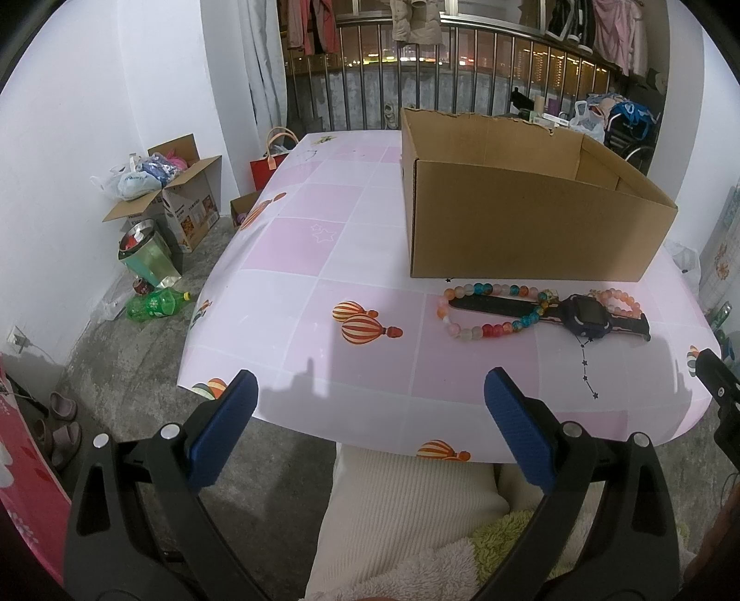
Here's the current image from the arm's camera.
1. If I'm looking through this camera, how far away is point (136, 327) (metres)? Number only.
0.834
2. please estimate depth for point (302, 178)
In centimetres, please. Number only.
43.6
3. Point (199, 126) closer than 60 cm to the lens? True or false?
False.
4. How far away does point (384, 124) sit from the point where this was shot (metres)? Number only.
2.104
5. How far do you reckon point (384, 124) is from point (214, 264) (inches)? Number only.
72.9
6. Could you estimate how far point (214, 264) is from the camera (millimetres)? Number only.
1046
